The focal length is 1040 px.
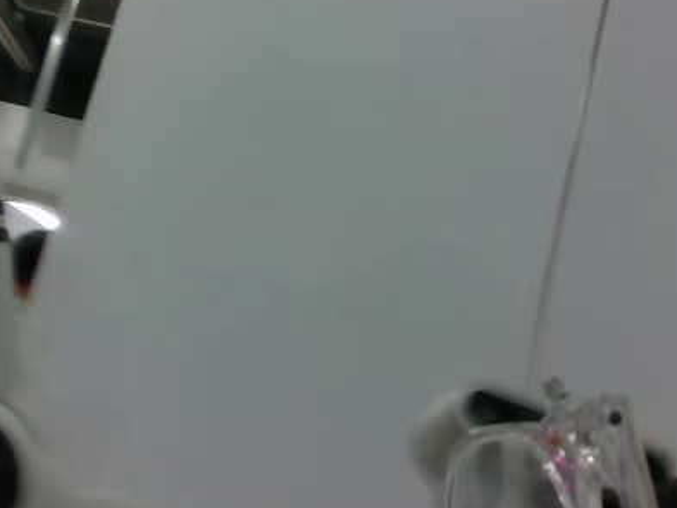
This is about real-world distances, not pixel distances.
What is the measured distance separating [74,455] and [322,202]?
0.28 metres

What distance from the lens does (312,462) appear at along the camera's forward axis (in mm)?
781

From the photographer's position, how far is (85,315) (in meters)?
0.82

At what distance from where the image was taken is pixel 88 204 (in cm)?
84.4

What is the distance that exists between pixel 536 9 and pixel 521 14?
0.01 meters

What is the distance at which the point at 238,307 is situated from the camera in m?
0.82

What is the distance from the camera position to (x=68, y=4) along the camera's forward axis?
418.2 centimetres

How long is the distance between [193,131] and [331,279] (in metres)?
0.17

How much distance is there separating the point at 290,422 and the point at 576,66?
1.231 ft

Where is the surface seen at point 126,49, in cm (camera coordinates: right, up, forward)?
(-18.0, 17.4, 88.3)

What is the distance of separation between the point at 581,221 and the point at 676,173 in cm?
8.5

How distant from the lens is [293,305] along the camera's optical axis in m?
0.82

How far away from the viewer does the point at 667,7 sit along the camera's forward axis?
88.2 cm

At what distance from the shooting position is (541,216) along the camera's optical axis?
836 mm

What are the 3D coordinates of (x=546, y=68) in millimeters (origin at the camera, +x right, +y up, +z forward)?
(172, 154, 872)

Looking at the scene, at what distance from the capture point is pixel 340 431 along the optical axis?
31.01 inches

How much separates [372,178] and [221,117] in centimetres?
13.7

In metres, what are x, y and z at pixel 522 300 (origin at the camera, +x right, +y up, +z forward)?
(0.143, -0.036, 0.816)
